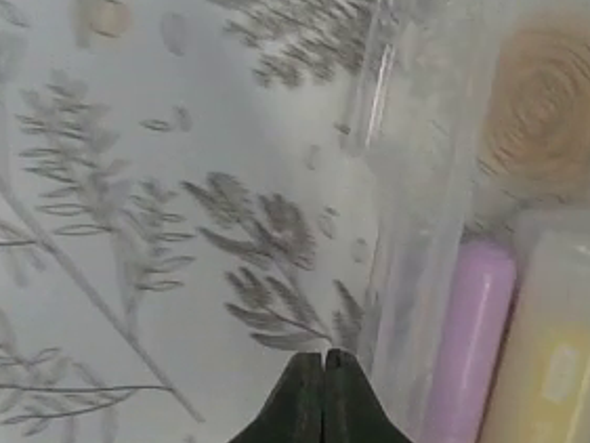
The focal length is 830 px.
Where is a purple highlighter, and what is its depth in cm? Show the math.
Position in the image: (488, 269)
Opposite edges: (439, 354), (495, 365)
Size in pixels = √((495 - 439)² + (365 - 354)²) = 57 px
Actual size ≈ 1.2 cm
Depth = focal length · actual size / size in pixels = 830 · 1.2 / 57 = 17.5 cm
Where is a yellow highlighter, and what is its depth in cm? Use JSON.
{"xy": [580, 294], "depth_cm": 17.0}
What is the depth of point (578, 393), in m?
0.173
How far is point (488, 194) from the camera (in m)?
0.197
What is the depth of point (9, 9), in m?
0.167
